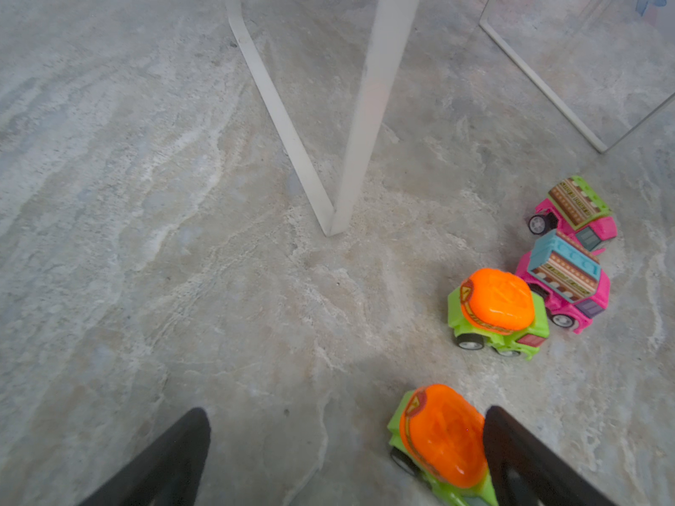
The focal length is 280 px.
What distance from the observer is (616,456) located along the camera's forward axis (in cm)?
13.8

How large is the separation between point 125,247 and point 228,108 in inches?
4.26

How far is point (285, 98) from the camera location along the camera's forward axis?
0.698 ft

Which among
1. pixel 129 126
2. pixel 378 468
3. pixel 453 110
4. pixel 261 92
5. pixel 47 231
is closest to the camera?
pixel 378 468

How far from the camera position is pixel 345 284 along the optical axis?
0.154 meters

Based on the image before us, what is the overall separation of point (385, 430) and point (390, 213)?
0.113 metres

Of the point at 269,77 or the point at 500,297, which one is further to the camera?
the point at 269,77

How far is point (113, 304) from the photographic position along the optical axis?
0.130 metres

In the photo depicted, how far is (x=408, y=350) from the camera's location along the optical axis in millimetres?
144

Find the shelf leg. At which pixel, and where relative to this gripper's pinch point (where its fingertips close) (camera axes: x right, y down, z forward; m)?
(364,131), offset (0.007, -0.094, 0.012)

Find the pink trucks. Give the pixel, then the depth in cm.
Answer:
(566, 281), 14.6 cm

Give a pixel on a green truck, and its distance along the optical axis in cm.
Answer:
(444, 437), 9.6 cm

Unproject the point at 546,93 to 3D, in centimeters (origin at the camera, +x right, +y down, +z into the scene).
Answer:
(21.8, -15.4, 29.0)

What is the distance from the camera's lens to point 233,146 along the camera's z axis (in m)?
0.183

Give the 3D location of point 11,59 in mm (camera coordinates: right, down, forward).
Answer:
(-196, -109, 181)

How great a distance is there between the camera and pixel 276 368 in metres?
0.129

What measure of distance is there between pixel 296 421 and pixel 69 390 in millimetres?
88

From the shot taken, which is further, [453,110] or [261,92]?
[453,110]

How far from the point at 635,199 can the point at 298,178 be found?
0.293 meters

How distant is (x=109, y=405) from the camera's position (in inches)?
4.45
